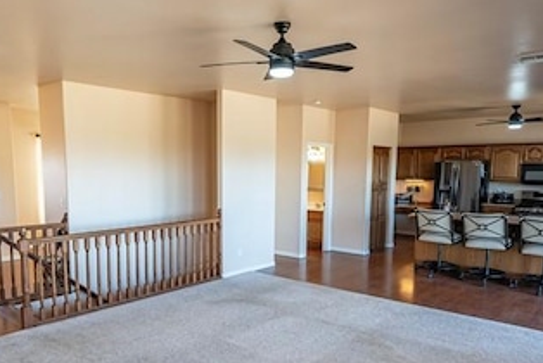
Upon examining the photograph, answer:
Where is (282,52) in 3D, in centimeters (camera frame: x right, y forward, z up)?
(7, 349, 92)

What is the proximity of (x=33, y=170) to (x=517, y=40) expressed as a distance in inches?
308

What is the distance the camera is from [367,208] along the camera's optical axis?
8504 mm

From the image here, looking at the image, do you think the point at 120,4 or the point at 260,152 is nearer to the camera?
the point at 120,4

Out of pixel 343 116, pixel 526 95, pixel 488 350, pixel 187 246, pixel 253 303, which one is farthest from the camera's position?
pixel 343 116

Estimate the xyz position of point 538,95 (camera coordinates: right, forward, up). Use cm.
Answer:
(400, 748, 124)

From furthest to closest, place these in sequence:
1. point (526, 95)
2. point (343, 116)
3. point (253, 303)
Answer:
point (343, 116) → point (526, 95) → point (253, 303)

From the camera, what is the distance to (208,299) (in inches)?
212

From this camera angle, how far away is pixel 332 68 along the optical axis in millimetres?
3888

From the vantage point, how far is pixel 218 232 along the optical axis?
642cm

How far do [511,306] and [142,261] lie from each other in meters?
4.73

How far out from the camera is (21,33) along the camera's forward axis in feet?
12.4

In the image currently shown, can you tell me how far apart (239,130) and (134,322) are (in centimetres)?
319

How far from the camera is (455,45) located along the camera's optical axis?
4443 millimetres

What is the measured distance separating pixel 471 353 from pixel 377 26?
2.80 metres

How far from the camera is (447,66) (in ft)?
17.4

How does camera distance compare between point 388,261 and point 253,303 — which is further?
point 388,261

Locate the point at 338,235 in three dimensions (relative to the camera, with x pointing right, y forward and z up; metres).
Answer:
(1.23, 8.85, -1.07)

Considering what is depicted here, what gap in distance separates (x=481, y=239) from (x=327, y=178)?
3.13 m

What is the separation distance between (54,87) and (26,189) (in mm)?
3357

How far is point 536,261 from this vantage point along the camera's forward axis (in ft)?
21.1

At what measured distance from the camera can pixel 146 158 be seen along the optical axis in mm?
6685
